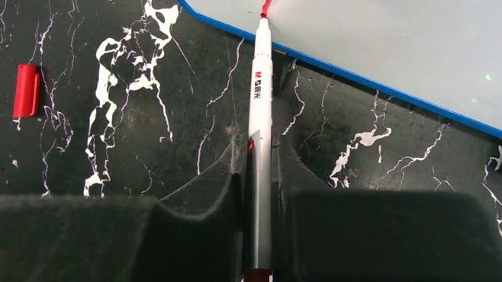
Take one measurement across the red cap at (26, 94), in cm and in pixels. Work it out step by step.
Real span ≈ 3.9 cm
Edge pixels: (24, 115), (30, 65)
Span in pixels = √((30 − 24)² + (115 − 65)²) = 50 px
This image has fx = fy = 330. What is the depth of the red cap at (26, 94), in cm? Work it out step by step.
Depth = focal length × real span / span in pixels = 330 × 3.9 / 50 = 25.7 cm
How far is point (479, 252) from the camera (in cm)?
3.1
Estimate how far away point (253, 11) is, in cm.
18.0
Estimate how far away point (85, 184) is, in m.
0.25
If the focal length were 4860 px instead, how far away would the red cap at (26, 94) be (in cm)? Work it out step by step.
Depth = focal length × real span / span in pixels = 4860 × 3.9 / 50 = 379.1 cm
